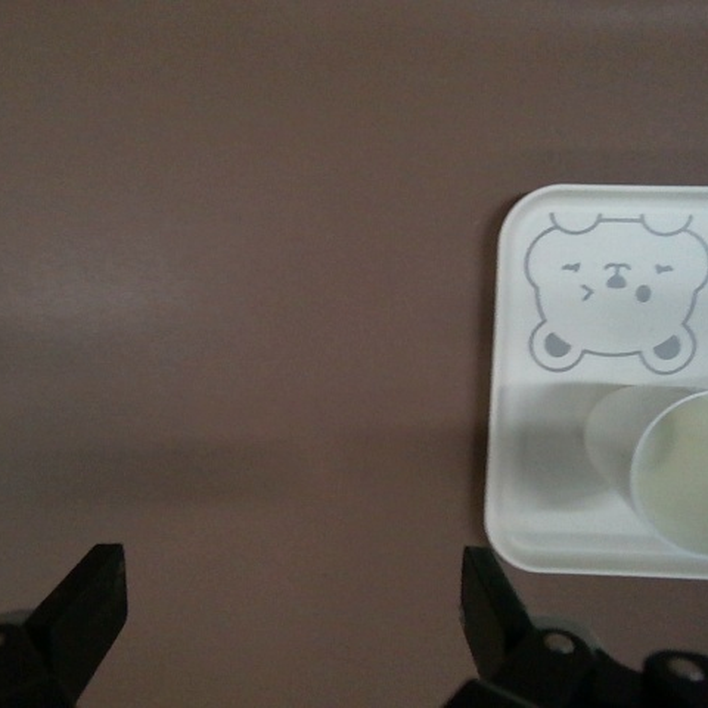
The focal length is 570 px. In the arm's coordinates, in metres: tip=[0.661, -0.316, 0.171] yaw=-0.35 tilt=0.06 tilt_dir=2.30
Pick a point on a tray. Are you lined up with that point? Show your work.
Tray: pixel (516, 487)
Going straight down, the gripper lands at: (328, 445)
Error right in the image ≈ 0.111 m
Error up in the image ≈ -0.025 m
Image right, in the arm's axes = (cos(yaw), sin(yaw)) = (cos(-0.35), sin(-0.35)) = (0.939, -0.343)
Image up, in the arm's axes = (-sin(yaw), cos(yaw)) = (0.343, 0.939)
Move = error right · image right + error up · image up = 0.111 · (0.939, -0.343) + (-0.025) · (0.343, 0.939) = (0.096, -0.062) m
New position = tip + move = (0.661, -0.316) + (0.096, -0.062) = (0.757, -0.378) m
Length of the move = √(0.096² + (-0.062)²) = 0.114 m
Lined up (within 0.02 m)? 0.114 ≥ 0.02, so no
